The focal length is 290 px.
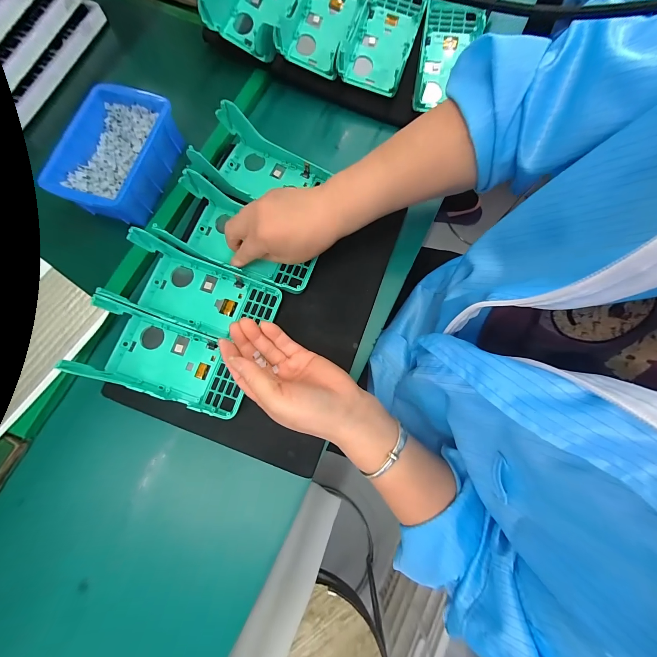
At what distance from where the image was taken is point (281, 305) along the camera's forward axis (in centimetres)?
33.1

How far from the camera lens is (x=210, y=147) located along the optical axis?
39.3cm

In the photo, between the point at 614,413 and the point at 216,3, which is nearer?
the point at 614,413

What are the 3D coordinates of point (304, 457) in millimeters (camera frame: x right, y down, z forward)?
(-25, 137, 309)

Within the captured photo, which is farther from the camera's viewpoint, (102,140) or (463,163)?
(102,140)

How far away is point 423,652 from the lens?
1.841 feet

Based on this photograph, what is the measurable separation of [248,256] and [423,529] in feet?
1.00

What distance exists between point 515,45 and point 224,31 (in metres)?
0.36

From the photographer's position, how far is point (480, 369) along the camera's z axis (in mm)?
172

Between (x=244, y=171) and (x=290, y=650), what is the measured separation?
76.2 centimetres

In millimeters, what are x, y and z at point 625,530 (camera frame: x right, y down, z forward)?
(145, 98, 142)

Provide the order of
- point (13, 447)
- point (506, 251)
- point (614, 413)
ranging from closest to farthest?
1. point (614, 413)
2. point (506, 251)
3. point (13, 447)

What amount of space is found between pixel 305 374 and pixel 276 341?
0.04 m

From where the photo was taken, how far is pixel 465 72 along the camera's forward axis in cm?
25.5

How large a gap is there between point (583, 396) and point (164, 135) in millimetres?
457

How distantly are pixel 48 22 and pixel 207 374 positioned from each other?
1.679ft

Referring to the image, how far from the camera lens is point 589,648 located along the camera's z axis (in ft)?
0.51

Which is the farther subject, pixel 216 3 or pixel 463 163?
pixel 216 3

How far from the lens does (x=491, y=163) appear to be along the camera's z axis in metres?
0.26

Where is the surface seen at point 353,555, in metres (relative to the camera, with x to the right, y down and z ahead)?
(0.081, 0.740, 0.952)

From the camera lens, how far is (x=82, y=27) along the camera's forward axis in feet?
1.35

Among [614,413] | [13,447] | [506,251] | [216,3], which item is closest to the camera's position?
[614,413]

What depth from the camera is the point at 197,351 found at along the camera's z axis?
0.33 meters
